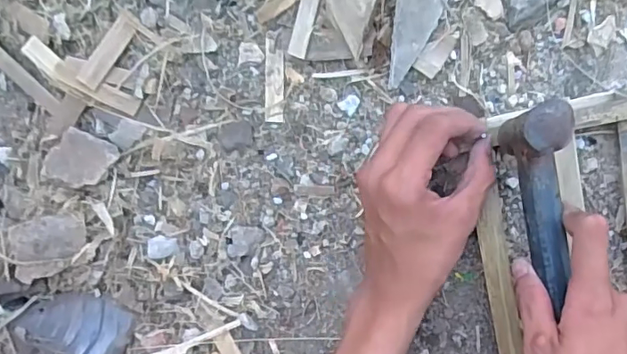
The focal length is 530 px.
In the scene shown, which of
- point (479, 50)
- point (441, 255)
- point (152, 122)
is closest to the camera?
point (441, 255)

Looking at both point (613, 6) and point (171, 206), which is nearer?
point (613, 6)

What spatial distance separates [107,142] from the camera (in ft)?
1.479

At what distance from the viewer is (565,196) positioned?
1.222ft

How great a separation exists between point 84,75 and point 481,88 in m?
0.301

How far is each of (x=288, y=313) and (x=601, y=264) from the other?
0.833 feet

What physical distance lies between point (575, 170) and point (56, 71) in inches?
15.66

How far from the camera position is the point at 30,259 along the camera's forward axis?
1.490ft

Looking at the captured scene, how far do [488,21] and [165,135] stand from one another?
0.267 metres

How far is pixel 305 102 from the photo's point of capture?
0.439 m

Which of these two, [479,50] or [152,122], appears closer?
[479,50]

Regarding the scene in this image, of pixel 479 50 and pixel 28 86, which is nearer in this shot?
pixel 479 50

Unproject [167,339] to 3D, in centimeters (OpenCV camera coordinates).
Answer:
(-11.8, 13.6, 45.7)

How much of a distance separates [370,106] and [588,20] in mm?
176

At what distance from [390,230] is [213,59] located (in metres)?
0.204

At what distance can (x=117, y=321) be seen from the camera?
1.506 ft

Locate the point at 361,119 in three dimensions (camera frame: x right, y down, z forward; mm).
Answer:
(40, -45, 429)

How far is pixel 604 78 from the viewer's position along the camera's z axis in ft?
1.237

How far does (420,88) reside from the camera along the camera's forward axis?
1.371 feet

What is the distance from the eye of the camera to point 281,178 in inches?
17.10

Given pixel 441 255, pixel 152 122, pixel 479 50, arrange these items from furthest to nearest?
pixel 152 122 > pixel 479 50 > pixel 441 255

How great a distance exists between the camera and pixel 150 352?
1.506 feet

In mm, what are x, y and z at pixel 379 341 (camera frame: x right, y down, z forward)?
(46, 113, 352)
